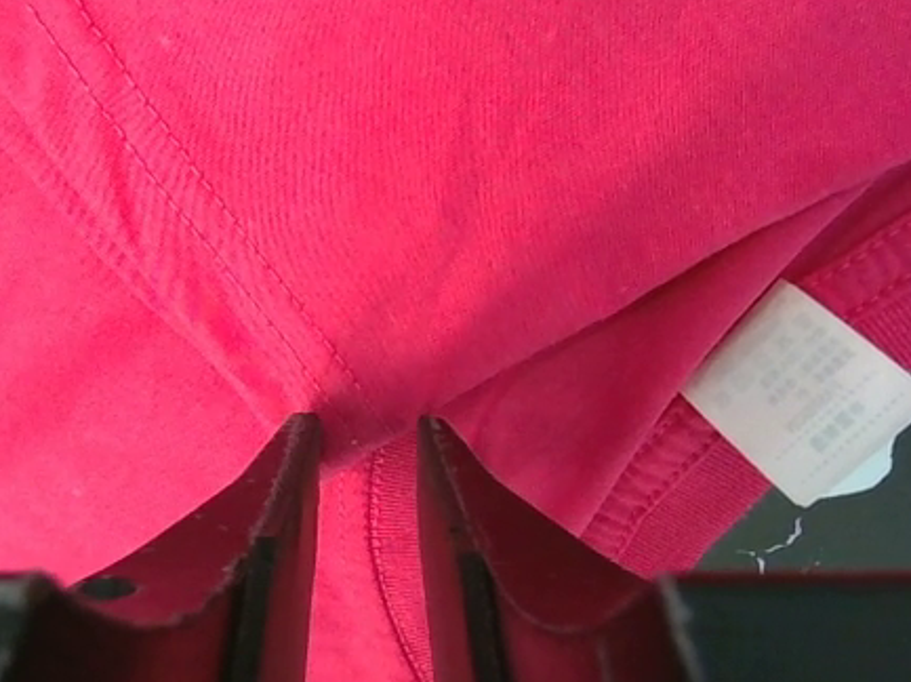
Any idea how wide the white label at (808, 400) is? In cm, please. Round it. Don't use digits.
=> Three centimetres
